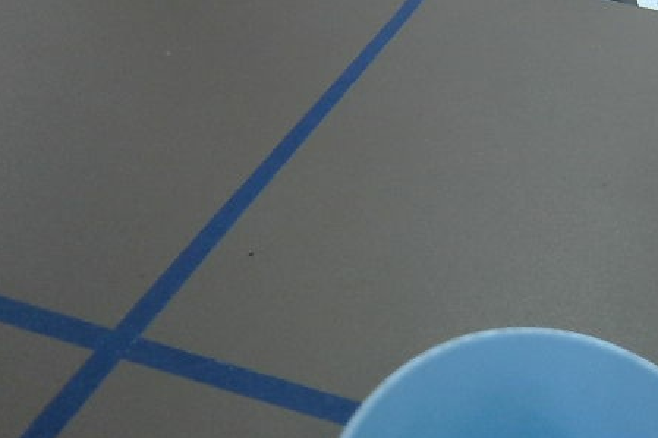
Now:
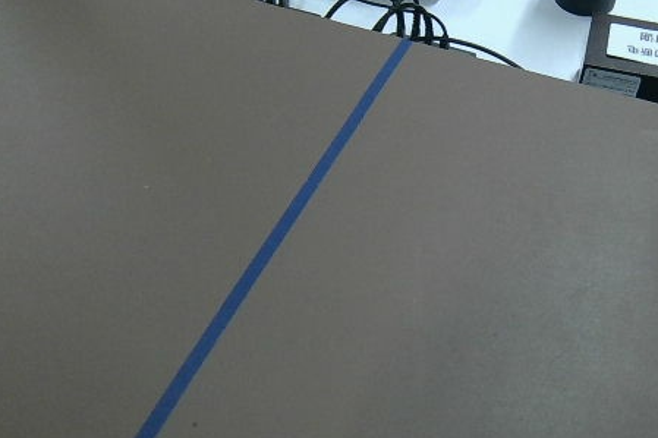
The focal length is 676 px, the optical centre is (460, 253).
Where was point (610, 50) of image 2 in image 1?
[641, 4]
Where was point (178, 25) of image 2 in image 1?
out of view
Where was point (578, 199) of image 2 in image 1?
[657, 84]
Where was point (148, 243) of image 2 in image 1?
[173, 97]
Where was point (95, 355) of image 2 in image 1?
[109, 190]
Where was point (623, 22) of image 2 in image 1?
out of view
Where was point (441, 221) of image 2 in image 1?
[515, 94]
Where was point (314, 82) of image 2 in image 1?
out of view
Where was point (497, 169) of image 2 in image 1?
[564, 58]
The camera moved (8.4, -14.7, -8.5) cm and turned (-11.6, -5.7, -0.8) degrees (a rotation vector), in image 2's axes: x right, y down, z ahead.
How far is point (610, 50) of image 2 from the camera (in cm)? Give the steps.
In image 1: (641, 4)
Lens distortion: small
With the camera's turn undone = (641, 4) rotated by (11.6, 5.7, 0.8) degrees = (744, -176)
Disparity in y = -176 - 50 = -226 px
Pixels from centre = -176 - 253 = -429 px
Depth = (focal length * move down - pixels from centre * move ahead) / disparity = (676 * (-14.7) - (-429) * (-8.5)) / (-226) = (-9937.2 - 3646.5) / (-226) = -13583.7 / (-226) = 60.1 cm
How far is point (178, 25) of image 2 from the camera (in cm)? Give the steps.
In image 1: out of view, so can't triangulate
Depth by eye ~ 54.5 cm
